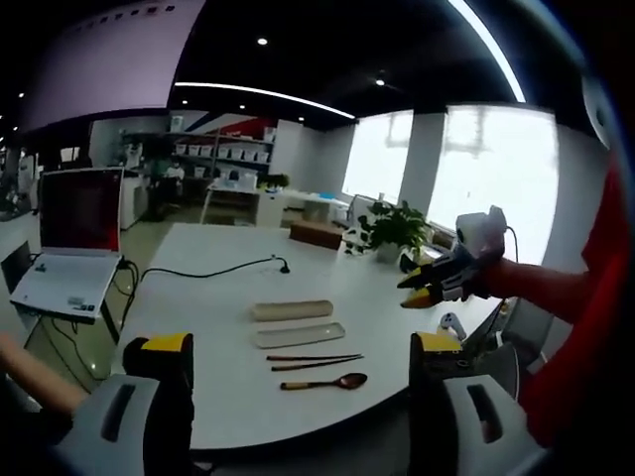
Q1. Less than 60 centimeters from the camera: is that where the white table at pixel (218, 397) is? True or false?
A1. true

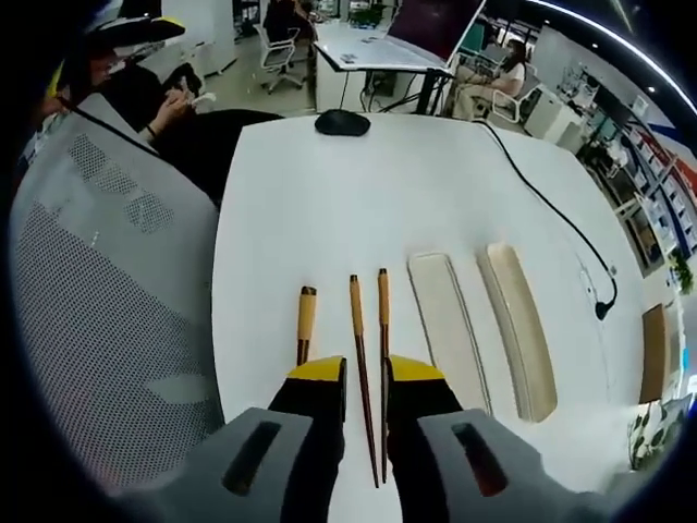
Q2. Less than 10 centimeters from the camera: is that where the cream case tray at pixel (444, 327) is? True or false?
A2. false

